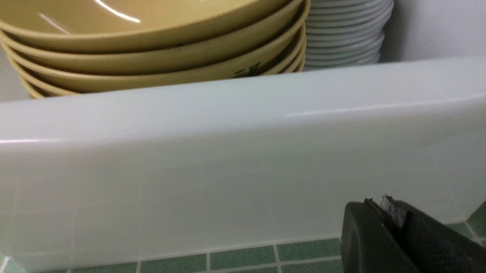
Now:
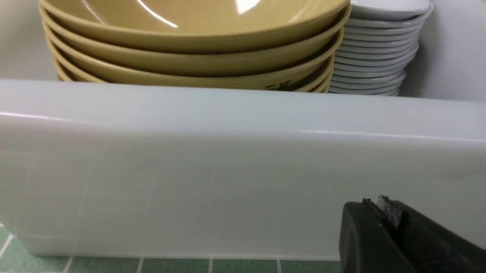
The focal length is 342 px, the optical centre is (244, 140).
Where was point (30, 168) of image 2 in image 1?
[3, 192]
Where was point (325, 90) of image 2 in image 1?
[301, 65]
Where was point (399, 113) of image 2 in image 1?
[364, 81]
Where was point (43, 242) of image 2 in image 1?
[39, 259]
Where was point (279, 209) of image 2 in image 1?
[263, 194]
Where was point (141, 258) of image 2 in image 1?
[139, 261]
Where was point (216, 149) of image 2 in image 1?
[182, 146]
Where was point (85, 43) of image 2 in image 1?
[42, 56]
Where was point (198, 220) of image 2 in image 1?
[186, 216]
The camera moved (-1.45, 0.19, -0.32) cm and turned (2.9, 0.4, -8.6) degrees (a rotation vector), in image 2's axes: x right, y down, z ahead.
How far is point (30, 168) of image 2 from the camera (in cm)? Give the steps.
Match in image 1: (3, 192)
Lens distortion: small
Without the rotation = (3, 192) rotated by (-2.9, -0.4, 8.6) degrees = (-9, 173)
Disparity in x = -9 - 30 = -39 px
Pixels from centre = -9 - 244 = -253 px
Depth = (focal length * move right - pixels from centre * move ahead) / disparity = (342 * (-1.45) - (-253) * (-0.32)) / (-39) = (-495.9 - 80.96) / (-39) = -576.86 / (-39) = 14.8 cm
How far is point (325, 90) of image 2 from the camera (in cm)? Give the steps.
Match in image 1: (301, 65)
Lens distortion: small
Without the rotation = (301, 65) rotated by (-2.9, -0.4, 8.6) degrees = (307, 92)
Disparity in x = 307 - 325 = -18 px
Pixels from centre = 307 - 244 = 63 px
Depth = (focal length * move right - pixels from centre * move ahead) / disparity = (342 * (-1.45) - 63 * (-0.32)) / (-18) = (-495.9 - (-20.16)) / (-18) = -475.74 / (-18) = 26.4 cm
